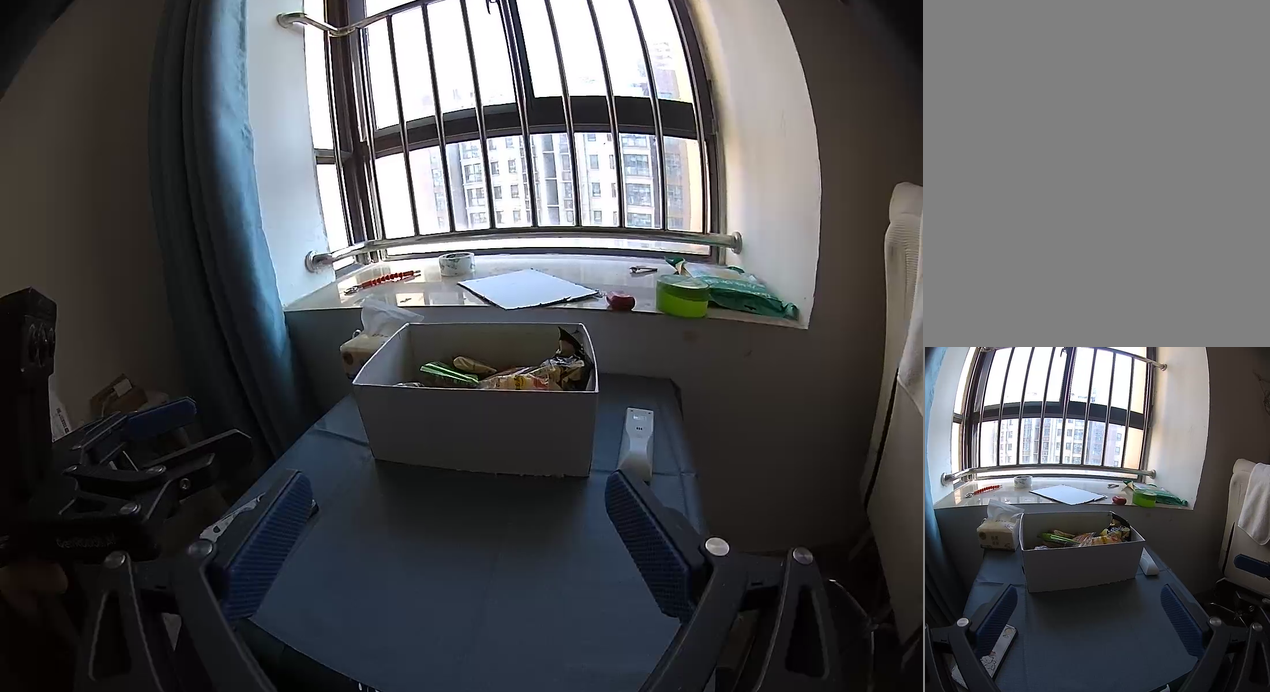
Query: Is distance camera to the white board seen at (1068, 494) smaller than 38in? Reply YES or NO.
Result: YES
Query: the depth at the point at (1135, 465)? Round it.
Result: 46in
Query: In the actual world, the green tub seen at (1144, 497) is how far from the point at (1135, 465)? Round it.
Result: 22in
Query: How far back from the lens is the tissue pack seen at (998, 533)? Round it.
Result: 19in
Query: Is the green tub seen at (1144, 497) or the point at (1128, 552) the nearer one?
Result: the point at (1128, 552)
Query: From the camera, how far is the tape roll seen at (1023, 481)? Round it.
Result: 31in
